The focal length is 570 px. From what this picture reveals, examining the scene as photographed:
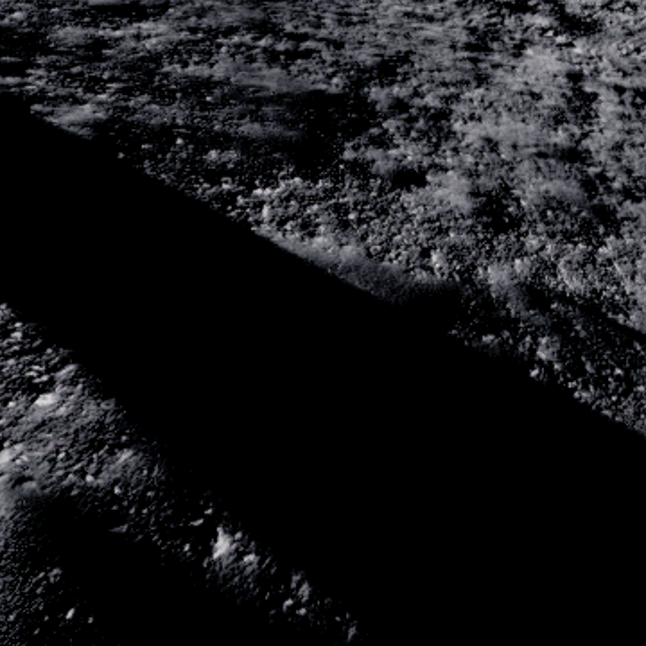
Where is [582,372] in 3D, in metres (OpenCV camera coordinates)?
(1.99, 0.37, 4.46)

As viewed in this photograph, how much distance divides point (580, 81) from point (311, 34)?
6.74 m

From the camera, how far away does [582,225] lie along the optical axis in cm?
705

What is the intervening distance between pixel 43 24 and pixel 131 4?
172cm

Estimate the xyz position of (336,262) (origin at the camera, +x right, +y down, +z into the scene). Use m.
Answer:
(0.11, -0.51, 4.72)

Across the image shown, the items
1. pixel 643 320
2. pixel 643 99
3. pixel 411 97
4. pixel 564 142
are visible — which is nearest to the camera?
pixel 643 320

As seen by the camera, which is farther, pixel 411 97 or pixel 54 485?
pixel 411 97

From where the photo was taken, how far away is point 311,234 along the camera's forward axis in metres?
4.91

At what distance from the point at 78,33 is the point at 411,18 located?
7.57 metres

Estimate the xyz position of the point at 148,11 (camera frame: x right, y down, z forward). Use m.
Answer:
(-2.52, -4.49, 8.04)

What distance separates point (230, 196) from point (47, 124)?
1.74 meters

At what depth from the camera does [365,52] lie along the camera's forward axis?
937 centimetres

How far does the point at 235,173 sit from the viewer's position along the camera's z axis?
5289mm

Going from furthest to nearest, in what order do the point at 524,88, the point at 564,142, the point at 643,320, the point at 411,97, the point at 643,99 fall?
the point at 643,99, the point at 524,88, the point at 564,142, the point at 411,97, the point at 643,320

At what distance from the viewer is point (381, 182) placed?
20.0 ft

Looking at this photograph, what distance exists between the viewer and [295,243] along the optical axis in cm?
473

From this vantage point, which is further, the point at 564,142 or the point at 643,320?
the point at 564,142

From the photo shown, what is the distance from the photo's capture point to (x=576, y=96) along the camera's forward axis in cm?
1159

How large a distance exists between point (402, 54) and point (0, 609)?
33.1 ft

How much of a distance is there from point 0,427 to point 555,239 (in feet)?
19.2

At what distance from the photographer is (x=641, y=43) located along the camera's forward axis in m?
17.0

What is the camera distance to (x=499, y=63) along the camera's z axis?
11402mm
